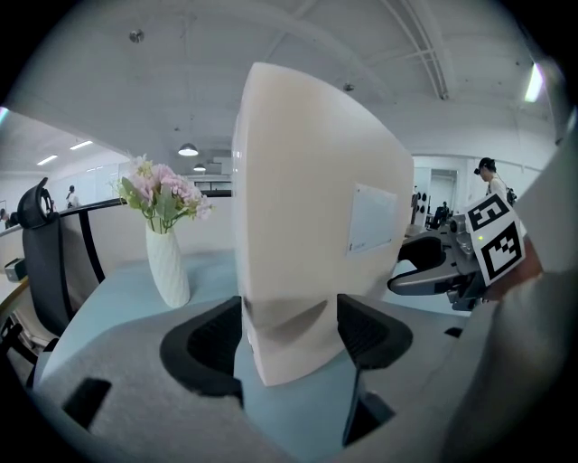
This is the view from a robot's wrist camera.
**Could you estimate how much farther pixel (x=197, y=202) is from the camera than pixel (x=349, y=221)? I need it in centimetres.**
11.9 centimetres

**which is deeper pixel (x=278, y=174) or pixel (x=174, y=266)**
pixel (x=174, y=266)

**Quick check: how far is pixel (x=200, y=121) from pixel (x=197, y=202)? I need it in centimetres.**
505.5 centimetres

